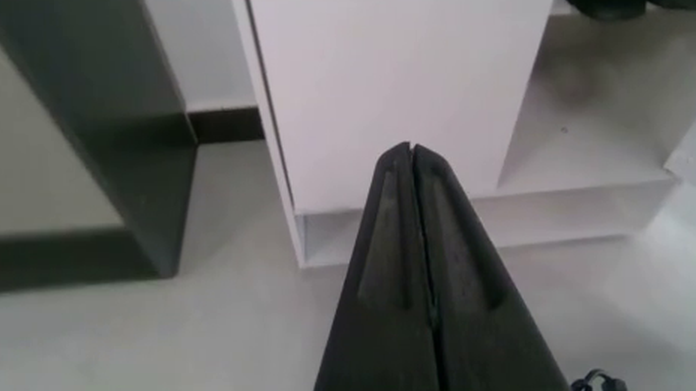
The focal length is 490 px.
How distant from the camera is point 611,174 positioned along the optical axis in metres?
0.565

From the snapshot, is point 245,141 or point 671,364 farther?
point 245,141

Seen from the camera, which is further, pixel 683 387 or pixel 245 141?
pixel 245 141

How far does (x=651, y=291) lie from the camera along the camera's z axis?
0.623m

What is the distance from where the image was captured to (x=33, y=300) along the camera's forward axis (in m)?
0.648

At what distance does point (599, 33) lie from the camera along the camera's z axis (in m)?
0.668

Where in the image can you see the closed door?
(389, 27)

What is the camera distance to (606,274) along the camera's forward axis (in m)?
0.638

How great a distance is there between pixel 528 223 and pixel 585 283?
0.348 feet

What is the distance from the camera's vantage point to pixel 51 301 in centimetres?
64.6

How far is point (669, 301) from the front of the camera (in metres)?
0.615

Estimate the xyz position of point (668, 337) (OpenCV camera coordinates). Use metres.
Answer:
(0.398, 0.177, 0.590)

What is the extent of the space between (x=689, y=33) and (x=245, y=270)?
1.957 feet

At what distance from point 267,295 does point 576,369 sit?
0.389 meters

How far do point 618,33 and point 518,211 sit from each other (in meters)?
0.279

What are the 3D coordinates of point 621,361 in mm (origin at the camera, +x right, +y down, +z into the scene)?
(329, 200, 573)

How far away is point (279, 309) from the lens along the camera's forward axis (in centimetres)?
62.9
